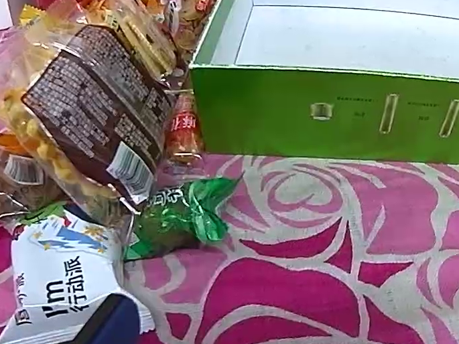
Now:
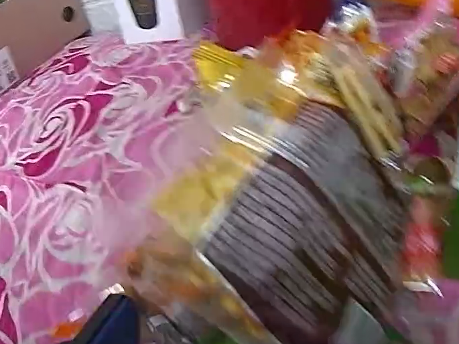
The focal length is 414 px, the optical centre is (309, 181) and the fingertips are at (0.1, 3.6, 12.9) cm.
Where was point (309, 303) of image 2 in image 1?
[88, 135]
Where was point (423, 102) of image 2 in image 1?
[189, 36]
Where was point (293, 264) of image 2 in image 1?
[75, 109]
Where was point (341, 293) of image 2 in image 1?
[111, 135]
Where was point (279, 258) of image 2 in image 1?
[65, 105]
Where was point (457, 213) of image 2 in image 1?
[195, 89]
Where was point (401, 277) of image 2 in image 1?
[170, 147]
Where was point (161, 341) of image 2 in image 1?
[6, 219]
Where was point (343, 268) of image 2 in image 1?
[113, 121]
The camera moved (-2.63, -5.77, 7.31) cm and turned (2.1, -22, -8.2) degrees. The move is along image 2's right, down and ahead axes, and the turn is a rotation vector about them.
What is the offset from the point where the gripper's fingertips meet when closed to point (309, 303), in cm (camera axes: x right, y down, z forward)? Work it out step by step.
Same point in image 1: (88, 135)
Lens distortion: too large to triangulate
Depth by eye ~ 11.5 cm
Right of the camera = (x - centre x) * depth / focal length = (309 - 309) * 11.5 / 414 = 0.0 cm
Down from the camera = (y - centre y) * depth / focal length = (303 - 181) * 11.5 / 414 = 3.4 cm
From the fingertips = (right, down, depth) - fingertips = (0.0, 3.4, 11.5) - (0.1, 3.6, 12.9) = (-0.1, -0.2, -1.4) cm
Between the fingers? yes
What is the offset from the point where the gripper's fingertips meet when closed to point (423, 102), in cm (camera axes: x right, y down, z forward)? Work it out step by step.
Same point in image 1: (189, 36)
Lens distortion: too large to triangulate
Depth by eye ~ 23.7 cm
Right of the camera ~ 6.8 cm
Down from the camera ~ -4.7 cm
From the fingertips = (right, down, depth) - fingertips = (6.8, -4.7, 23.7) - (0.1, 3.6, 12.9) = (6.7, -8.3, 10.8) cm
Between the fingers? no
